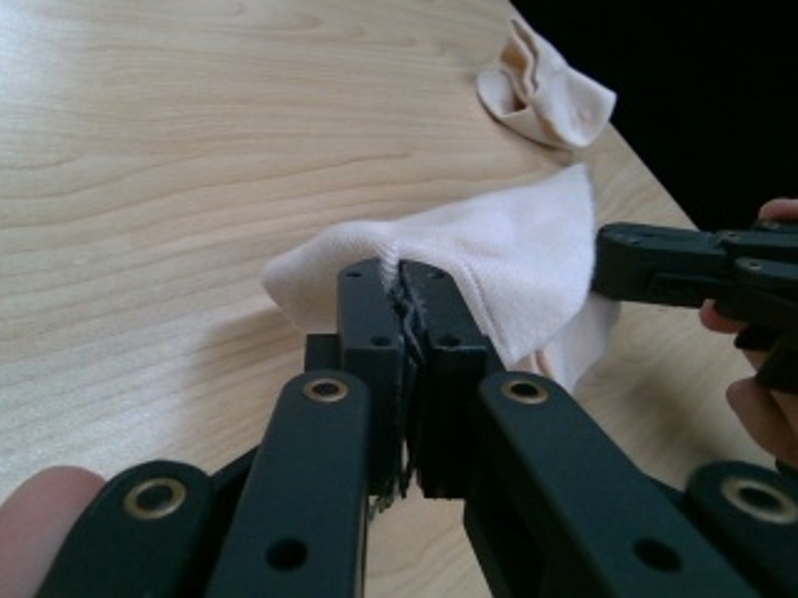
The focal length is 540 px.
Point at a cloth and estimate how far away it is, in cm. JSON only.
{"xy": [539, 95], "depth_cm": 33.1}
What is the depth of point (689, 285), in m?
0.189
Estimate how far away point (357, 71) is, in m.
0.280
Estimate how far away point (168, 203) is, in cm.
16.5
